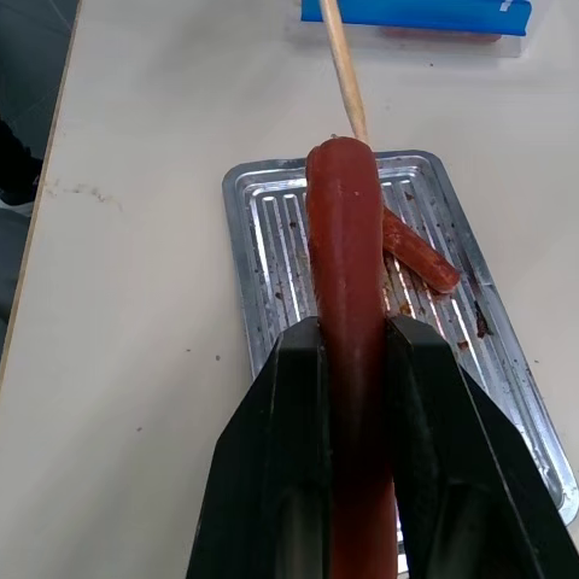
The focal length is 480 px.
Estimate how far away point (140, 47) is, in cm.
35.2
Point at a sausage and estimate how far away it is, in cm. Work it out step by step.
Position in the image: (402, 241)
Edge pixels: (406, 265), (425, 243)
Span in pixels = √((425 − 406)² + (265 − 243)²) = 29 px
True span ≈ 1.6 cm
Depth = focal length × true span ÷ span in pixels = 480 × 1.6 ÷ 29 = 26.5 cm
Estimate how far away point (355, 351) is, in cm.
8.7
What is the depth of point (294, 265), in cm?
27.1
